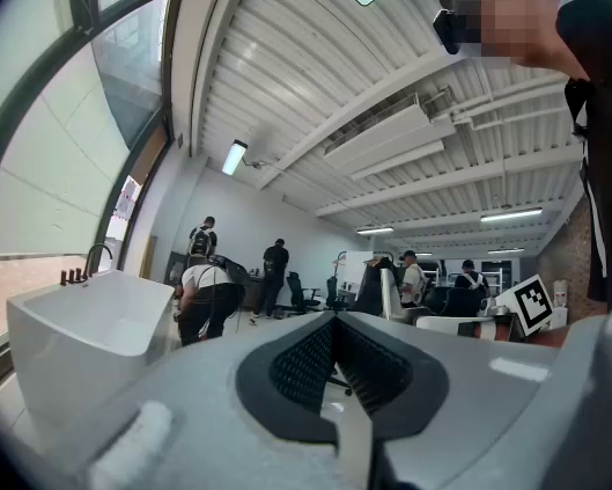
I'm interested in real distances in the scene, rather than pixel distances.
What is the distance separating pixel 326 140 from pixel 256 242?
2190 millimetres

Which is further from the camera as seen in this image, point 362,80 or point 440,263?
point 440,263

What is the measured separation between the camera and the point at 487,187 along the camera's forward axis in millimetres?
1956

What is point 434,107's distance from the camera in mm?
1184

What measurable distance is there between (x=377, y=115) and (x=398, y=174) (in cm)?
122.9

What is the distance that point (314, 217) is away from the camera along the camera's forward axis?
4.038 m

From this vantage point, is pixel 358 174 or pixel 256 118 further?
pixel 358 174

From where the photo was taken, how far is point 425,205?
3.018 m

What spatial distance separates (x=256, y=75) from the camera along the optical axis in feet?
4.347

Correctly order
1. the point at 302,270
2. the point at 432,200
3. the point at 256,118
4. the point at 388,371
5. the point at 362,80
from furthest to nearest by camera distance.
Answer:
the point at 302,270
the point at 432,200
the point at 256,118
the point at 362,80
the point at 388,371

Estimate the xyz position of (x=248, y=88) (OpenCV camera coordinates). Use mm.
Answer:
(-707, -1694, 1488)

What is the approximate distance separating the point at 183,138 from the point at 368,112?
254.1cm

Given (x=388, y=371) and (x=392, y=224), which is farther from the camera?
(x=392, y=224)

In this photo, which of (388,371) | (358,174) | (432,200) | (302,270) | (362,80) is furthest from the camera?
(302,270)

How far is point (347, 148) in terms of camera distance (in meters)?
1.835

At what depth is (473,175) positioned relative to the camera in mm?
1773

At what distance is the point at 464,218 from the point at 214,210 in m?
5.070

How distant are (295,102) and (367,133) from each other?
88.8 cm

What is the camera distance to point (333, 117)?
1.598m

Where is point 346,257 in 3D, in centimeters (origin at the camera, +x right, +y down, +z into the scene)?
(56.9, 18.6, 243.4)

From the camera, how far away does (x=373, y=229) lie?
160.31 inches

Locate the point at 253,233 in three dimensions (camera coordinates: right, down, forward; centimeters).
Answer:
(-98.7, -20.9, 329.2)

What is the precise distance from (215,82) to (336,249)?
3912mm
